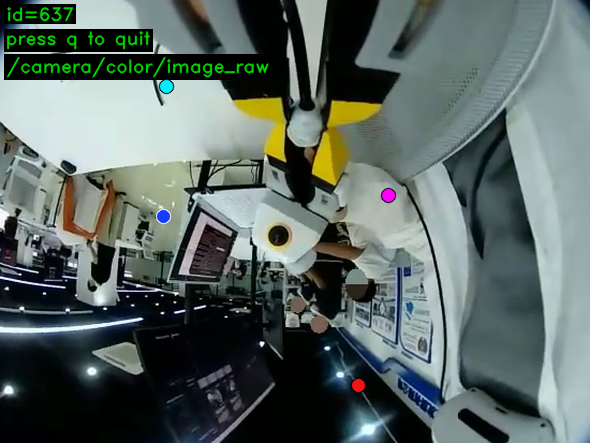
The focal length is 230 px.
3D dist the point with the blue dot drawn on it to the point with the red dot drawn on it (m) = 4.34
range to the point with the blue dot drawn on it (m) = 3.78
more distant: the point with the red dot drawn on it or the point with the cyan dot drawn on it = point with the red dot drawn on it
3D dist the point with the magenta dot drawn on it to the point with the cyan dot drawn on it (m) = 0.48
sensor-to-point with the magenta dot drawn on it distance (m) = 0.28
